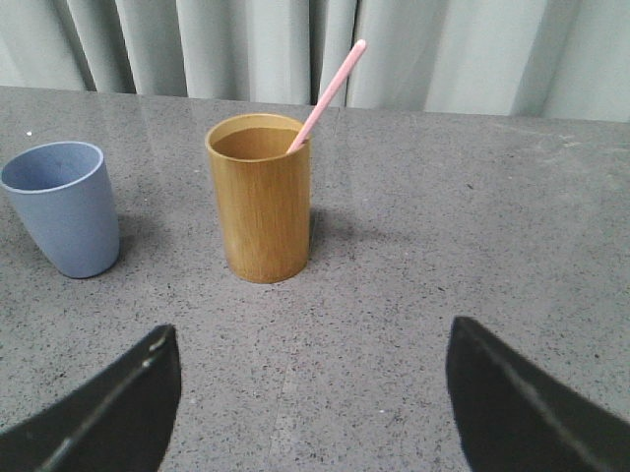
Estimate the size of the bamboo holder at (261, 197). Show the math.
True span ≈ 14.5 cm
Edges: (257, 114), (257, 281)
Apparent span = 281 - 114 = 167 px
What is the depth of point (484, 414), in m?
0.094
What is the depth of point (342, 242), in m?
0.481
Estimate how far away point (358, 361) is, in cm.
37.1
